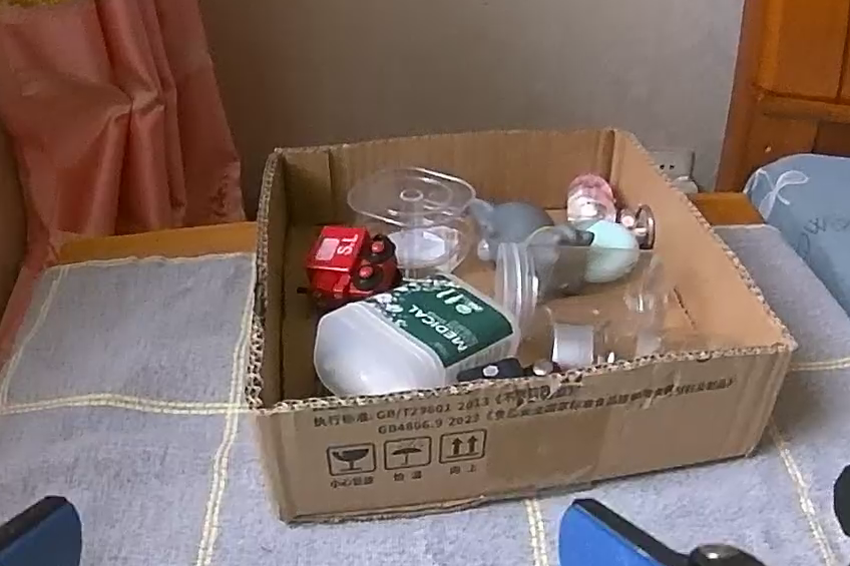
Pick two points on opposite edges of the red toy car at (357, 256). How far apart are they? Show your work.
Physical span ≈ 5.0 cm
Opposite edges: (307, 275), (393, 244)
Span in the image = sqrt((393 - 307)^2 + (275 - 244)^2) = 91 px
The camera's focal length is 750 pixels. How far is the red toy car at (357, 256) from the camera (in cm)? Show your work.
Depth = focal length * physical span / span in the image = 750 * 5.0 / 91 = 41.2 cm
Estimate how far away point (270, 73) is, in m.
0.950
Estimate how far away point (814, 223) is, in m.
0.645
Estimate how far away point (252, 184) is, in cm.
102.5
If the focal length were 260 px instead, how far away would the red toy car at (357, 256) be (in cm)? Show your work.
Depth = focal length * physical span / span in the image = 260 * 5.0 / 91 = 14.3 cm
